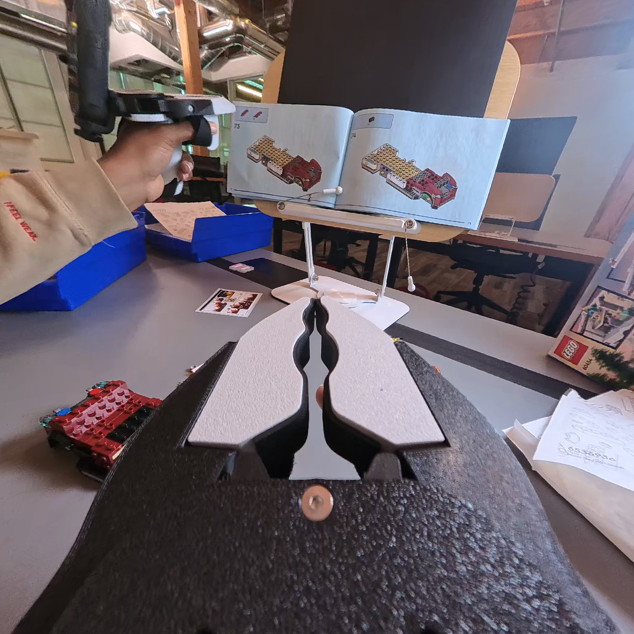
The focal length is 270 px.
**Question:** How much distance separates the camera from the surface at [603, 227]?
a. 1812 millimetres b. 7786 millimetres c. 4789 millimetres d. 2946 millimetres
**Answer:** a. 1812 millimetres

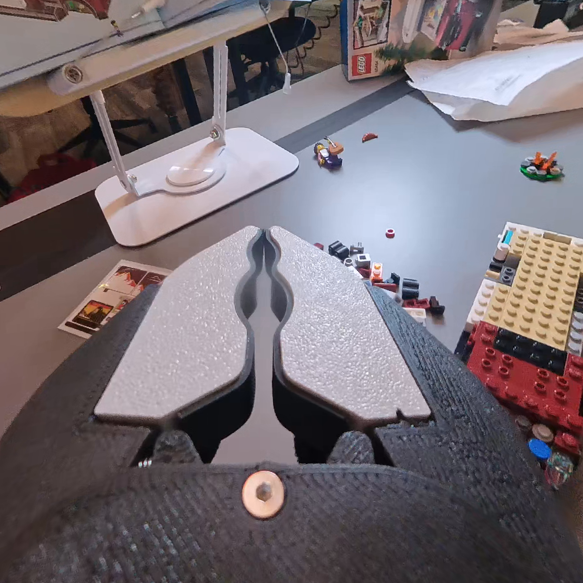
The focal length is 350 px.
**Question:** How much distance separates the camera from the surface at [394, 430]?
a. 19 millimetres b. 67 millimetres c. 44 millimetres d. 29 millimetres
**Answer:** b. 67 millimetres

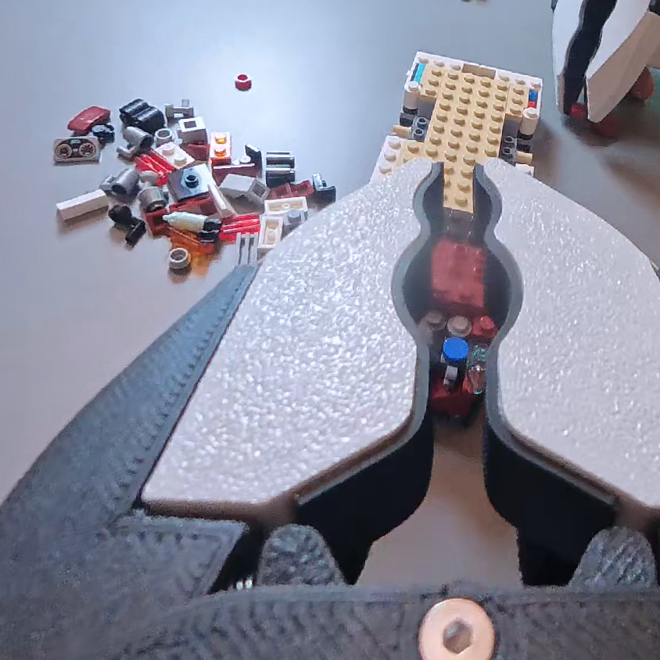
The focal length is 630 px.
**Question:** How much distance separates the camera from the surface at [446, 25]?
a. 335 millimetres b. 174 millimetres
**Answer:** a. 335 millimetres

